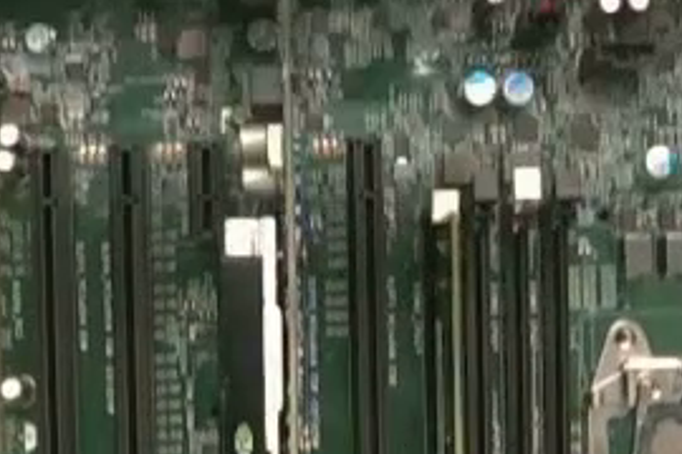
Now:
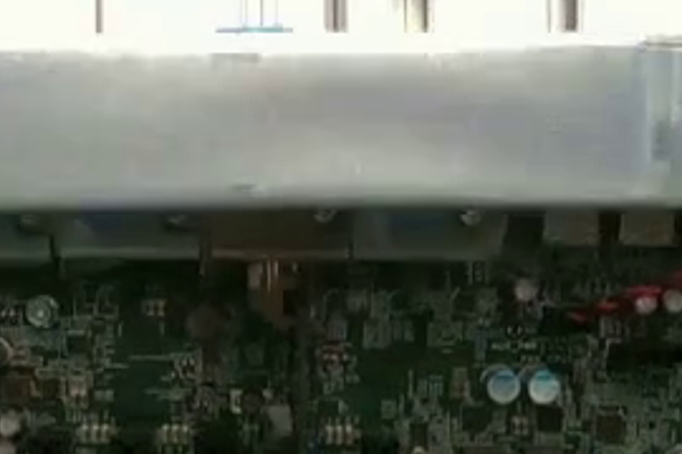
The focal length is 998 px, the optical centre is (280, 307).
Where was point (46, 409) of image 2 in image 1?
[45, 133]
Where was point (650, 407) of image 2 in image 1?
[622, 115]
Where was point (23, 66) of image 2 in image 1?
out of view
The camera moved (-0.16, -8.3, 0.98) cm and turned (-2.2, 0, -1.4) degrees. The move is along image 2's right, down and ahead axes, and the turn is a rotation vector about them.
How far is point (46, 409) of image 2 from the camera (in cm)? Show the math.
In image 1: (45, 133)
Lens distortion: small
With the camera's turn undone = (45, 133) rotated by (2.2, 0, 1.4) degrees = (48, 87)
Disparity in y = 87 − 409 = -322 px
Pixels from centre = 87 − 307 = -220 px
Depth = (focal length × move down − pixels from centre × move ahead) / disparity = (998 × (-8.3) − (-220) × 0.98) / (-322) = (-8283.4 − (-215.6)) / (-322) = -8067.8 / (-322) = 25.1 cm
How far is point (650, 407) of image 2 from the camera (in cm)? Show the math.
In image 1: (622, 115)
Lens distortion: small
With the camera's turn undone = (622, 115) rotated by (2.2, 0, 1.4) degrees = (630, 83)
Disparity in y = 83 − 407 = -324 px
Pixels from centre = 83 − 307 = -224 px
Depth = (focal length × move down − pixels from centre × move ahead) / disparity = (998 × (-8.3) − (-224) × 0.98) / (-324) = (-8283.4 − (-219.52)) / (-324) = -8063.88 / (-324) = 24.9 cm
